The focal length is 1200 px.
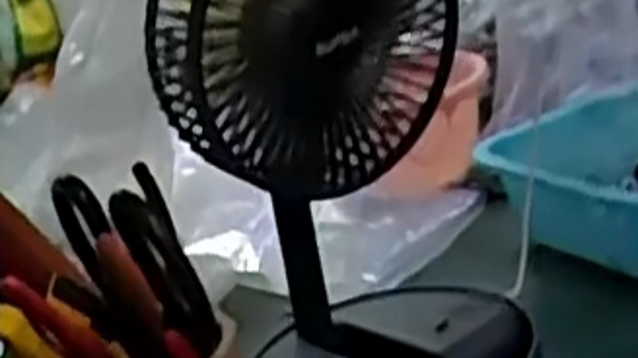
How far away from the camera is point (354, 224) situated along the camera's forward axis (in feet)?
2.75

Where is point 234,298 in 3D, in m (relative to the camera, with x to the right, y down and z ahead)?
(-0.057, 0.081, 0.812)

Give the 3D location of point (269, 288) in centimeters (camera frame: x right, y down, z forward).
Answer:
(-3.3, 7.4, 81.0)

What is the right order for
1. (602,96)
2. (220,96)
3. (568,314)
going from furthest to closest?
(602,96), (568,314), (220,96)

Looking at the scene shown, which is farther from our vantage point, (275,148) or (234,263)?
(234,263)

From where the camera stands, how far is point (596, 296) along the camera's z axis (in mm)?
711

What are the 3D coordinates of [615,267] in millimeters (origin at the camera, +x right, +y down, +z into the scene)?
(180, 54, 726)

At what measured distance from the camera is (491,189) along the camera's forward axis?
2.712 ft

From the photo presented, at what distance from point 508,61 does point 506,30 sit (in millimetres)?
39

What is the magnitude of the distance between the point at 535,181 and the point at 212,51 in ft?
0.76

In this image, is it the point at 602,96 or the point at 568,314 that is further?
the point at 602,96

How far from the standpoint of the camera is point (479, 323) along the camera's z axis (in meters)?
0.66

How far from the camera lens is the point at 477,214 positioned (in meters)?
0.81

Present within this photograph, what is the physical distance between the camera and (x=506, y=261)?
78.2 cm

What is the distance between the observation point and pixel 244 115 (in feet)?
1.91

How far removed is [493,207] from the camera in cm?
81.5

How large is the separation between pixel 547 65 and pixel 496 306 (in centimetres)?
24.4

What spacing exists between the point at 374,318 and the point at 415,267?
9.6cm

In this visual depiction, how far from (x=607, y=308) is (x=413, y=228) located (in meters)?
0.18

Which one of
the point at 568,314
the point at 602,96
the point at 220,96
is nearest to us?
the point at 220,96

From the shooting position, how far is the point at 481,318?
66.2cm

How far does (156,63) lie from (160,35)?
19 millimetres

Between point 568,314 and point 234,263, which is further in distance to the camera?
point 234,263
